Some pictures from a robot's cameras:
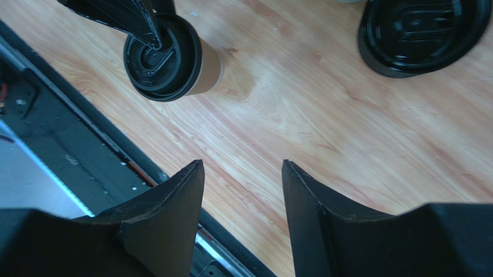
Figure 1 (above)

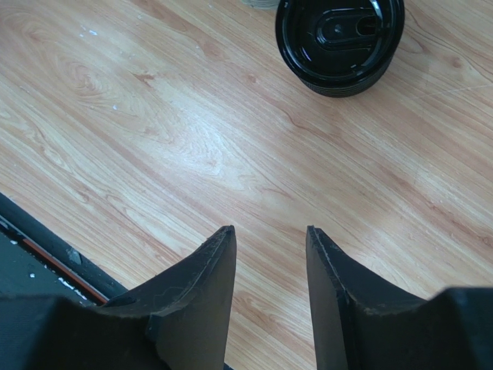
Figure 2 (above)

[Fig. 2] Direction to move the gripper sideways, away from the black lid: left.
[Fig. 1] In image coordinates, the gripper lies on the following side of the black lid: right.
